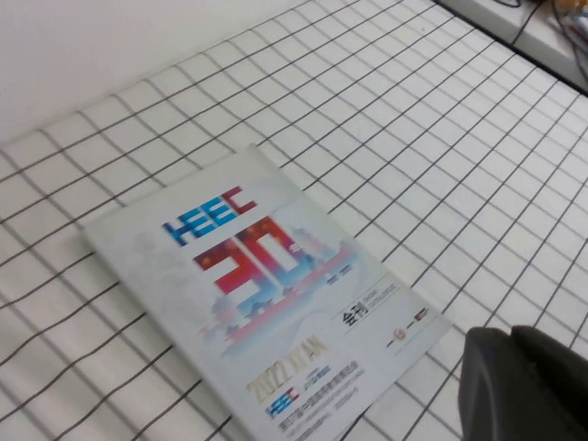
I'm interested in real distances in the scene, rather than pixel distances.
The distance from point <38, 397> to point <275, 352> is 21.1 cm.
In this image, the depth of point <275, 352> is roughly 53.6 cm.
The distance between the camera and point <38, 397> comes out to 48.0 cm.
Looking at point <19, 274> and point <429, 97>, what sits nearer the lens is point <19, 274>.
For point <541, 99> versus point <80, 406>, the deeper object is point <541, 99>.
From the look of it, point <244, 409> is 49.9 cm from the camera.
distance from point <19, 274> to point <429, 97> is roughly 63.9 cm
